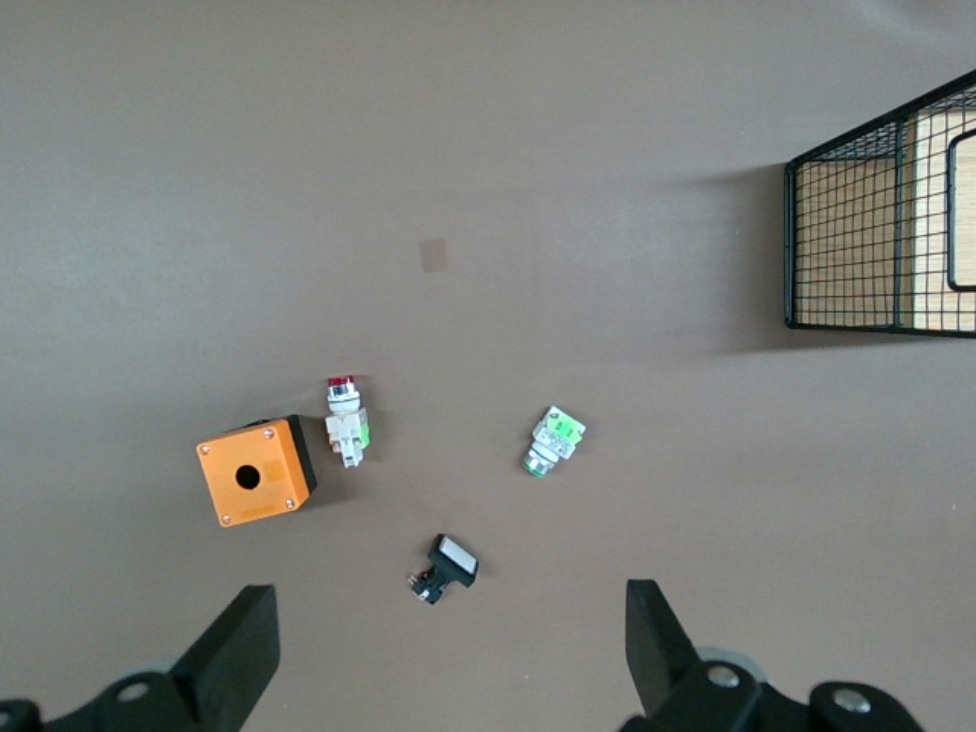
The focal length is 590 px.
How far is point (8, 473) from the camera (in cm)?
56.9
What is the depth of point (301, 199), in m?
0.548
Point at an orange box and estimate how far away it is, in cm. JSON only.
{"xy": [260, 471], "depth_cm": 51.1}
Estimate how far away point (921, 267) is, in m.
0.411
